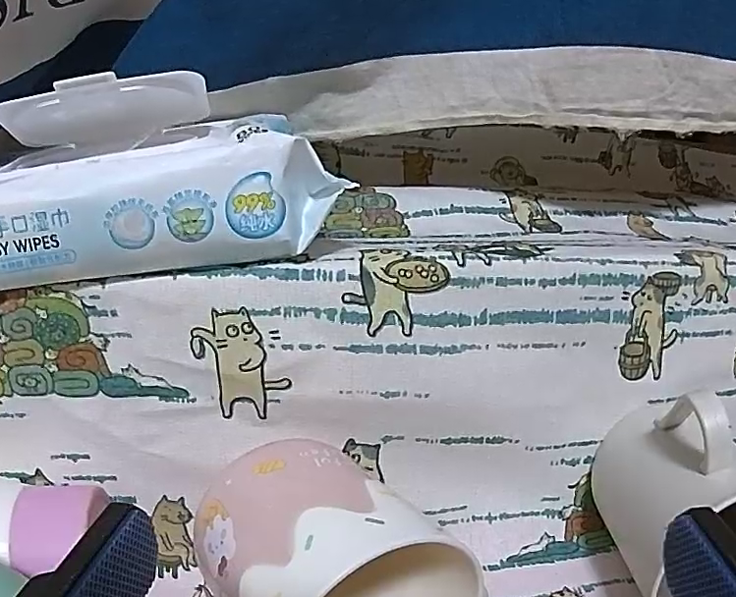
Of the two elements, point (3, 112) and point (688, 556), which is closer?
point (688, 556)

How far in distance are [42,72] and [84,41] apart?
32 mm

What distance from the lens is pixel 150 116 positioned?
0.27 metres

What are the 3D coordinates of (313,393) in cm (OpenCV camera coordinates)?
(-2.4, 4.2, 26.4)

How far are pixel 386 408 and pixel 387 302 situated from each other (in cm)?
4.9

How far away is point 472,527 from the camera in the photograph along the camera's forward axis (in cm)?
29.1

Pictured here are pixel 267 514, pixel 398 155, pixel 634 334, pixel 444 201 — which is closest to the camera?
pixel 267 514

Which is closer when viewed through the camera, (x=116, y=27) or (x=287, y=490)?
(x=287, y=490)

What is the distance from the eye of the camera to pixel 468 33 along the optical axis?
311 mm

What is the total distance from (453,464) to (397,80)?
211mm

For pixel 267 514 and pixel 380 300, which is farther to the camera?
pixel 380 300

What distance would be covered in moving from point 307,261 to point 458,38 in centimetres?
15.7

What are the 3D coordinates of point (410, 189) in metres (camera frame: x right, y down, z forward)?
(0.025, -0.066, 0.365)

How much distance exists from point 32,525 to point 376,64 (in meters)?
0.29

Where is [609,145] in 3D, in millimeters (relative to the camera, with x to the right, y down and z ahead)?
(184, -120, 428)

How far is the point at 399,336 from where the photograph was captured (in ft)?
0.86

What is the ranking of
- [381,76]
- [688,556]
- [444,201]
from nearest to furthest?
[688,556], [381,76], [444,201]

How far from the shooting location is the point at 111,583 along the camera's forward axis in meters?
0.09

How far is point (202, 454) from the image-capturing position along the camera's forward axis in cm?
26.4

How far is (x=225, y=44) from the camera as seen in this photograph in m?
0.29

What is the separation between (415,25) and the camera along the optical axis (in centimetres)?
31.0

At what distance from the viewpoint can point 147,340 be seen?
0.816 ft

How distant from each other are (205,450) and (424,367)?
4.21 inches
